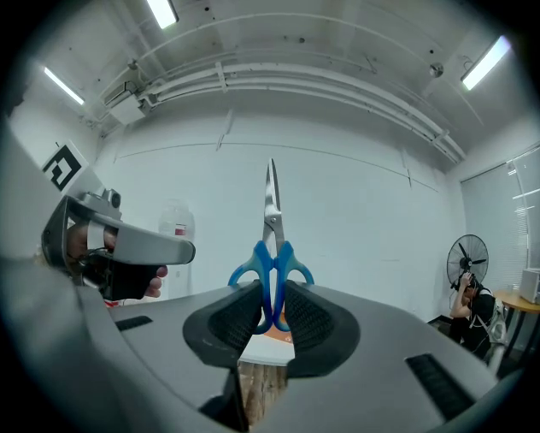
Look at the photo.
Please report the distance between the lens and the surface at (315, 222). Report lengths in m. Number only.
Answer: 1.138
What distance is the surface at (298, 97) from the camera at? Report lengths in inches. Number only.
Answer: 56.9
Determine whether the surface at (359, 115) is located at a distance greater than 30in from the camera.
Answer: Yep
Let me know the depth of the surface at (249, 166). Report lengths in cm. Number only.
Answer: 125.0
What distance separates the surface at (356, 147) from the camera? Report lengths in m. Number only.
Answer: 1.277
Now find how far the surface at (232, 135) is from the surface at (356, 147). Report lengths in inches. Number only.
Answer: 58.4
